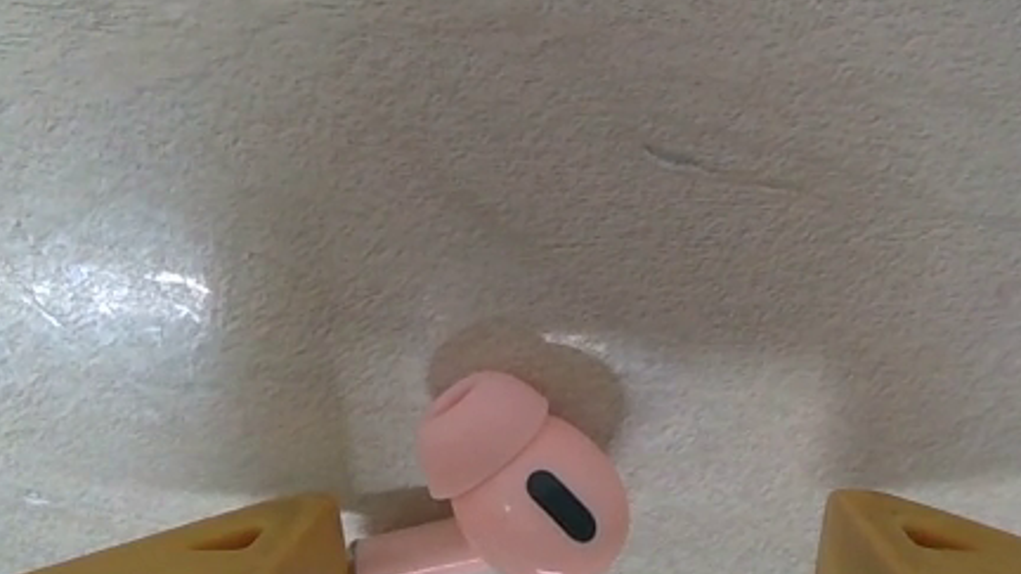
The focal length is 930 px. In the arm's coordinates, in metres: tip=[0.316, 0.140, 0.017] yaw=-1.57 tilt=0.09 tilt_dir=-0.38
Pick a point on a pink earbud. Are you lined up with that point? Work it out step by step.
Pink earbud: pixel (537, 497)
Where the gripper would land: (582, 537)
Error right in the image ≈ -0.004 m
Error up in the image ≈ 0.009 m
Image right, in the arm's axes = (cos(yaw), sin(yaw)) = (cos(-1.57), sin(-1.57)) = (0.001, -1.000)
Image up, in the arm's axes = (-sin(yaw), cos(yaw)) = (1.000, 0.001)
Move = error right × image right + error up × image up = -0.004 × (0.001, -1.000) + 0.009 × (1.000, 0.001) = (0.009, 0.004) m
New position = tip + move = (0.316, 0.140) + (0.009, 0.004) = (0.325, 0.144) m
Length of the move = √(0.009² + 0.004²) = 0.010 m
Lined up (within 0.02 m)? 0.010 < 0.02, so yes
